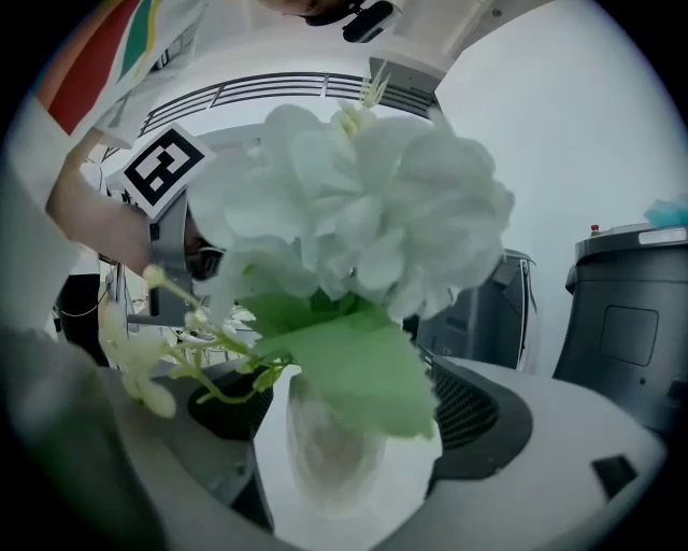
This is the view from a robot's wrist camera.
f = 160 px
(1) Can you tell me which is farther away, pixel x=483, y=307 or pixel x=452, y=322?
Solution: pixel x=452, y=322
(2) Between pixel x=495, y=292 and pixel x=450, y=316, which is further from where the shot was taken?
Solution: pixel x=450, y=316
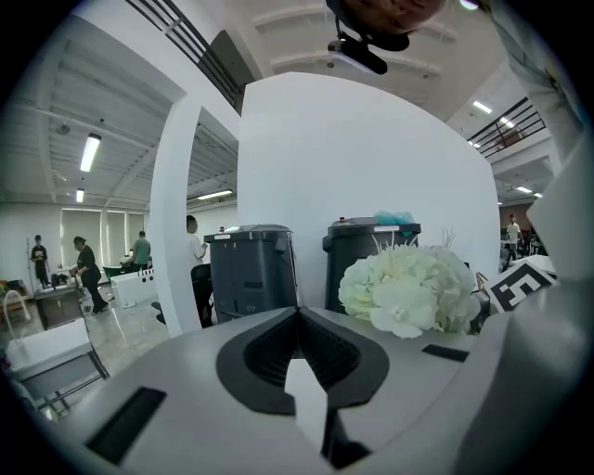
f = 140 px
(3) Can you tell me which is farther away, pixel x=323, y=197 or the white pillar at x=177, y=214?
Solution: pixel x=323, y=197
(4) Between pixel x=226, y=145 and pixel x=404, y=173, which is further from where the shot was taken?
Solution: pixel x=226, y=145
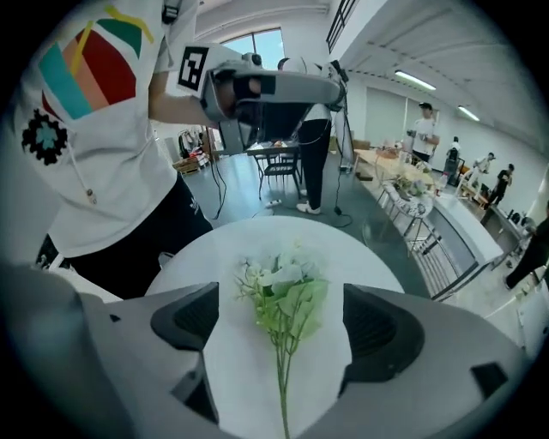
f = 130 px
(5) Can you tell me which is farther away, pixel x=296, y=115 or pixel x=356, y=145?
Solution: pixel x=356, y=145
(6) Between pixel x=281, y=156 and pixel x=229, y=131, which is further from where the shot was taken?
Solution: pixel x=281, y=156
